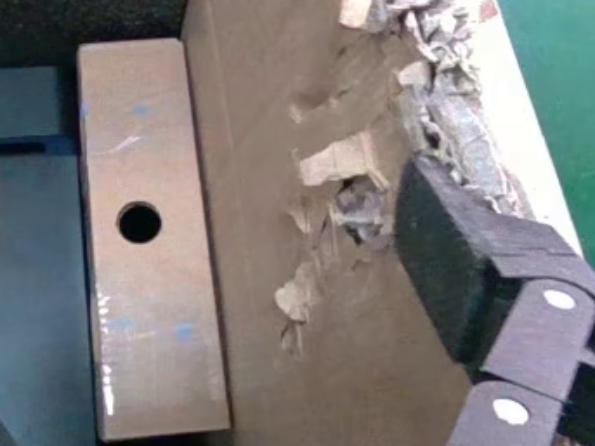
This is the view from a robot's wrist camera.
<question>What's the range from the camera to the box at pixel (153, 235), in m? Just the number.</question>
<answer>0.324</answer>
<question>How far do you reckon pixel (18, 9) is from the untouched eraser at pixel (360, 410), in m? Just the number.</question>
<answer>Not in view.</answer>
<question>how far away is pixel (58, 172) from the camera in this shot
[m] Just the number.</question>
<answer>0.365</answer>
